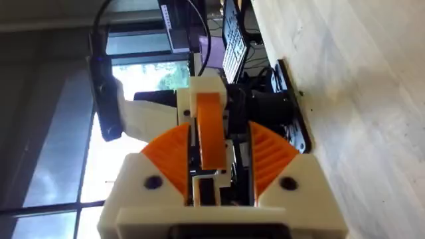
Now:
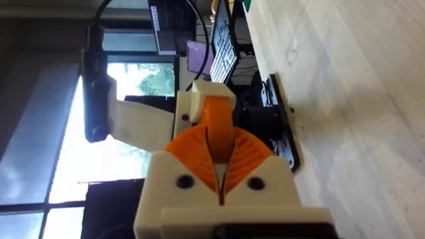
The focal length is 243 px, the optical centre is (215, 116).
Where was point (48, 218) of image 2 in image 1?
[81, 217]
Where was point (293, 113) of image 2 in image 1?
[302, 97]
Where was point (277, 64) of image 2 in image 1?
[284, 48]
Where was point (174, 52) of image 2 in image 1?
[187, 49]
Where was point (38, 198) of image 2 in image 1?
[71, 198]
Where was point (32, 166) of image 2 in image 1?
[63, 168]
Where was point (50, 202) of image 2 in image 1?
[81, 201]
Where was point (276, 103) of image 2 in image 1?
[285, 88]
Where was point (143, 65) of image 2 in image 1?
[159, 65]
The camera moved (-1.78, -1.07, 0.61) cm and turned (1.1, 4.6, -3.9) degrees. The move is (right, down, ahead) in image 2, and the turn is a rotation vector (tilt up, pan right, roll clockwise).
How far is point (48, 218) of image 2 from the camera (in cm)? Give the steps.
Same point in image 1: (81, 217)
Lens distortion: small
With the camera's turn undone = (81, 217) rotated by (-1.1, -4.6, 3.9) degrees = (46, 217)
Disparity in x = 46 - 48 = -2 px, too small to triangulate
Depth by eye ≈ 201.3 cm
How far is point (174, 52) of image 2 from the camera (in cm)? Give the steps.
Same point in image 1: (187, 49)
Lens distortion: small
With the camera's turn undone = (187, 49) rotated by (-1.1, -4.6, 3.9) degrees = (172, 51)
Disparity in x = 172 - 174 = -2 px, too small to triangulate
Depth by eye ≈ 226.4 cm
